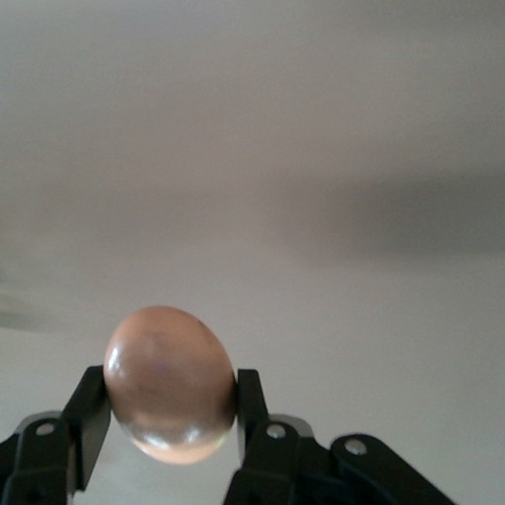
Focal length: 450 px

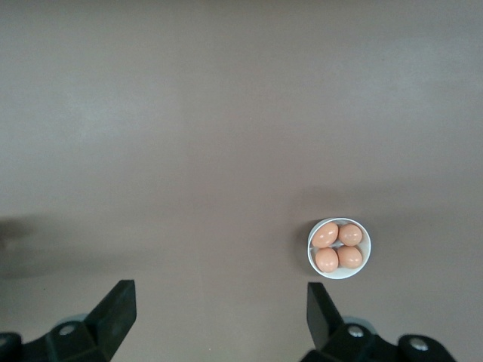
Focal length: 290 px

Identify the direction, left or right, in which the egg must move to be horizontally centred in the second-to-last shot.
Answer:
right
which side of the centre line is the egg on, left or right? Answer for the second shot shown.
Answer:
right
